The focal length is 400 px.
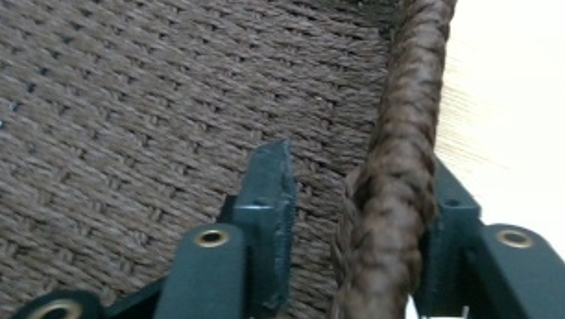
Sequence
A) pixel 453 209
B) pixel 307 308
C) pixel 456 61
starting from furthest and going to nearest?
1. pixel 456 61
2. pixel 307 308
3. pixel 453 209

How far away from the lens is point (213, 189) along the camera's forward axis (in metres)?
0.176

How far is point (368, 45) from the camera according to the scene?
0.671ft

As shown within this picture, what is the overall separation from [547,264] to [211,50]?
0.600 feet

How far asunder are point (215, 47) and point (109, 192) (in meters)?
0.089

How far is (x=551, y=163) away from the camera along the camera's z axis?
18.7cm

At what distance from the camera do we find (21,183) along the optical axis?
184mm

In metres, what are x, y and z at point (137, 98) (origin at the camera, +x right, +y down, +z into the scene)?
(-0.071, -0.030, 0.200)

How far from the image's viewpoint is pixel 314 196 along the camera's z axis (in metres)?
0.172

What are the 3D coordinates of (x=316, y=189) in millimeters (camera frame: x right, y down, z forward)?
(15, 13, 174)

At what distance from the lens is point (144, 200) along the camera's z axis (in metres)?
0.176

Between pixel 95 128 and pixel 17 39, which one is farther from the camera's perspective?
pixel 17 39

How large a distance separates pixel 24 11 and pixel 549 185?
29.2cm

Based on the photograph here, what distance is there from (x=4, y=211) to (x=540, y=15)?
0.987ft

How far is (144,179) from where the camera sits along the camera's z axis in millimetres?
180

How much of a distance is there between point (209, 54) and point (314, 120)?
0.068 meters

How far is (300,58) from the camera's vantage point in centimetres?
20.4

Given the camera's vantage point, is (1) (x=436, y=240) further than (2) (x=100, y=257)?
No

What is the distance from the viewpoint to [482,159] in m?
0.191

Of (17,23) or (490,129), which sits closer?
(490,129)

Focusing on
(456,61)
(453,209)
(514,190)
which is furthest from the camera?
(456,61)

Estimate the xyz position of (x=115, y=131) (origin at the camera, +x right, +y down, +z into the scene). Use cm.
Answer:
(-7.8, -1.3, 19.2)

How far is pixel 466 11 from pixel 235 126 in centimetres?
16.1
